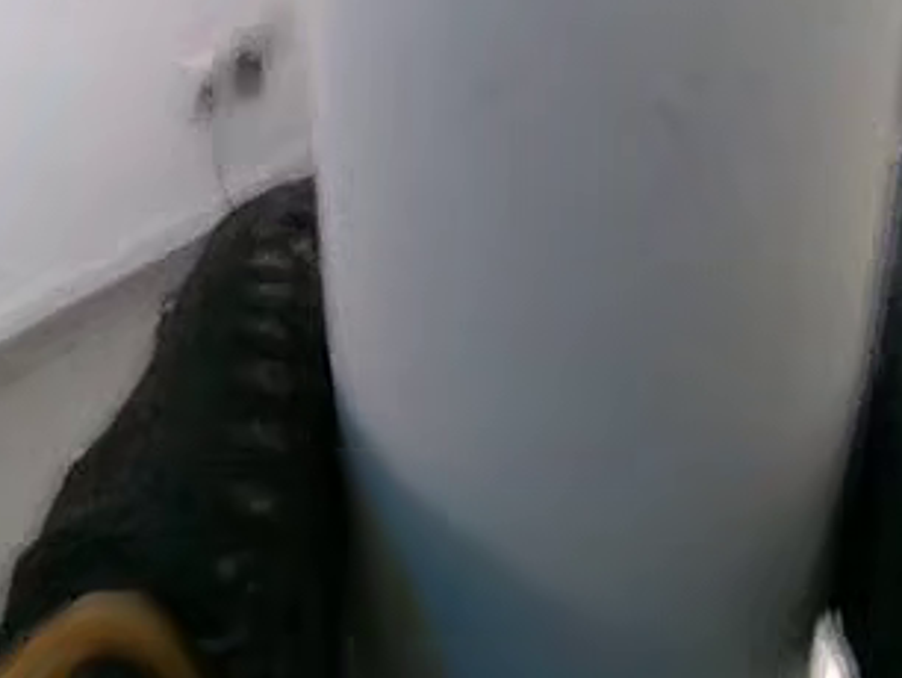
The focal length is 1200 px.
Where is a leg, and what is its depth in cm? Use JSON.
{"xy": [599, 36], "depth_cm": 5.5}
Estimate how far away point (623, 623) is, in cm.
6.5
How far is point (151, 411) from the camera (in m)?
0.067
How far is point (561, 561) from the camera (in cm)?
6.3
